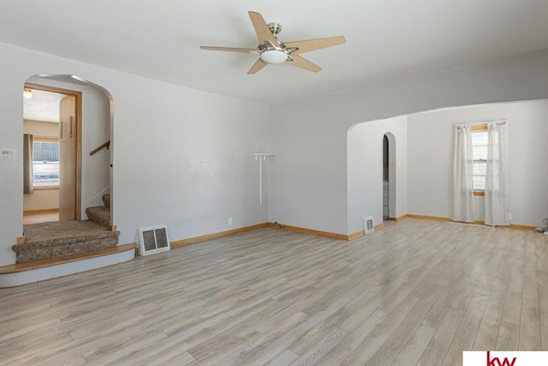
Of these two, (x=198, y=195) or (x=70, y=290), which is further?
(x=198, y=195)

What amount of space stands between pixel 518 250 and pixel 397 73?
11.4 ft

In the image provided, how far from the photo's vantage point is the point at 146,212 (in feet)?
14.4

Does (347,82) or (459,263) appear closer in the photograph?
(459,263)

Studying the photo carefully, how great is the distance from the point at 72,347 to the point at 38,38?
319 centimetres

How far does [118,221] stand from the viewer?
4.08m

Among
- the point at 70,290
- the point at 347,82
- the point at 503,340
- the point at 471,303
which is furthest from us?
the point at 347,82

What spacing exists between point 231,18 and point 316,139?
10.5 feet

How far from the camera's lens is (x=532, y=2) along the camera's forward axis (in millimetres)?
2244

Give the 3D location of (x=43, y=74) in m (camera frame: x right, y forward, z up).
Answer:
(-2.89, 3.49, 1.37)

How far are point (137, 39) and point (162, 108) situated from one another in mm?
1575

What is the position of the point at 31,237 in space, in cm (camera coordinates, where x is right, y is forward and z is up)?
(-315, 362, -71)

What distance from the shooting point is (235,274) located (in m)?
3.38

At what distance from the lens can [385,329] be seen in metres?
2.15

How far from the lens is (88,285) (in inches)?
123

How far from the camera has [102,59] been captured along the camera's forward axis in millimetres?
3614

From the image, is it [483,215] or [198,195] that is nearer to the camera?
[198,195]

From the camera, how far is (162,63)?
3732 mm

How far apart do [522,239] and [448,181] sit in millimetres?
2182

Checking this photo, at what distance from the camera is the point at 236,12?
249 centimetres

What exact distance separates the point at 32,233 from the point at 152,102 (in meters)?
2.53

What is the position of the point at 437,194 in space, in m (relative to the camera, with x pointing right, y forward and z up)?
(4.30, 6.96, -0.30)

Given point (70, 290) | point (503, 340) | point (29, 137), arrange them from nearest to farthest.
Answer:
point (503, 340) < point (70, 290) < point (29, 137)
